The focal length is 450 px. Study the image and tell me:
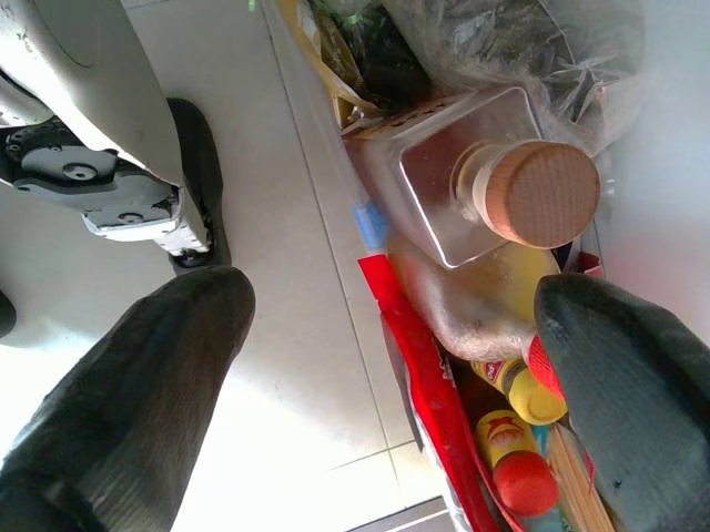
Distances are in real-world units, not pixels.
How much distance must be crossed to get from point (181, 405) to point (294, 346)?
1.805 ft

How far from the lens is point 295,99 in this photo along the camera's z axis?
20.45 inches

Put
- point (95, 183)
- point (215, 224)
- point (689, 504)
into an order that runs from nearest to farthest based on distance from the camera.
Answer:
point (689, 504), point (95, 183), point (215, 224)

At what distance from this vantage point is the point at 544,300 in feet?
0.31

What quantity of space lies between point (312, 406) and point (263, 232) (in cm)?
25.6

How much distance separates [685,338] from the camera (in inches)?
2.63

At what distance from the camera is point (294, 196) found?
558 mm

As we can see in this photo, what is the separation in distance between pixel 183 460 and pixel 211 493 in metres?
0.67

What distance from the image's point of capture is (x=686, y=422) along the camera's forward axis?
6.0 cm

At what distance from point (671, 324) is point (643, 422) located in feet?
0.05

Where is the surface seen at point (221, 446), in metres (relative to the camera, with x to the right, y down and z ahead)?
(-0.186, 0.259, 0.622)

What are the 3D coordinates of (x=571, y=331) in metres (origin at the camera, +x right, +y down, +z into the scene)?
(0.041, 0.014, 0.085)

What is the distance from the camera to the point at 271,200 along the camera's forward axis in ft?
1.82

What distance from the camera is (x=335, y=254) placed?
58.7 cm

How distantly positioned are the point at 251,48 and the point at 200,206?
185 mm

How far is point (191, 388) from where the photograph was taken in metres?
0.07

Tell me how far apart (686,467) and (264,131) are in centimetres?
52.4

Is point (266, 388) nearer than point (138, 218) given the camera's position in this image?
No

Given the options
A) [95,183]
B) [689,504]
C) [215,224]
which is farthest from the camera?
[215,224]

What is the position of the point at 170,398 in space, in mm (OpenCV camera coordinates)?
(-27, 20, 64)

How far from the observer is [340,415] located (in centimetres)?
64.0

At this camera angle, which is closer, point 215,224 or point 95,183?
point 95,183

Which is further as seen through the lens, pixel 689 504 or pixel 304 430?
pixel 304 430
